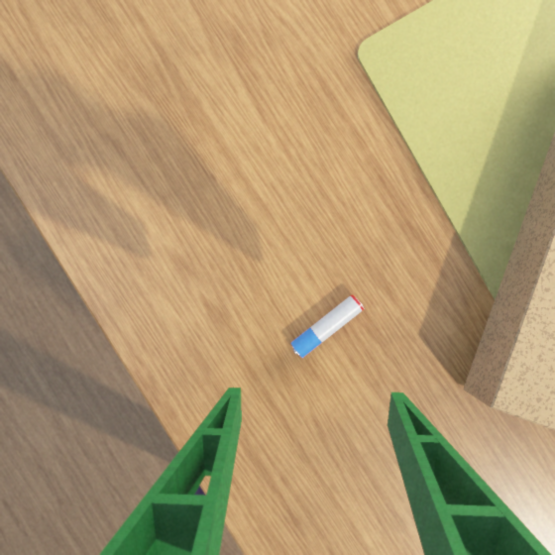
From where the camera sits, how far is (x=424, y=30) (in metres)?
0.237

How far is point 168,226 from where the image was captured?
0.245 meters

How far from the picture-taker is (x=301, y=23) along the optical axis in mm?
242

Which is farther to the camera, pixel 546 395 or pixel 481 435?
pixel 481 435

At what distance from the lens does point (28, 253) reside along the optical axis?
1146 mm

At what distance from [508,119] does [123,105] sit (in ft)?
0.717

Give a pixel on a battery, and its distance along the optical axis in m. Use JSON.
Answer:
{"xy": [327, 326], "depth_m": 0.231}

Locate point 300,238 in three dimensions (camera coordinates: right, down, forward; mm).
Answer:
(13, -22, 243)

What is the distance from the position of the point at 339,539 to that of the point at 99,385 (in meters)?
1.043

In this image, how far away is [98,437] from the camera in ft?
3.737

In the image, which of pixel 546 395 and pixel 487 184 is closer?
pixel 546 395

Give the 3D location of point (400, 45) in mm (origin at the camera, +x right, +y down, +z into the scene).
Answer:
(69, -130, 238)

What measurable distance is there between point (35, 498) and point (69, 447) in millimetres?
168

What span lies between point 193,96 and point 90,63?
6.4 cm

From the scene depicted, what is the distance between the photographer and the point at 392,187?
24.1cm

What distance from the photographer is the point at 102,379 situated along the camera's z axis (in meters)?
1.139

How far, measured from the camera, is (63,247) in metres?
0.248
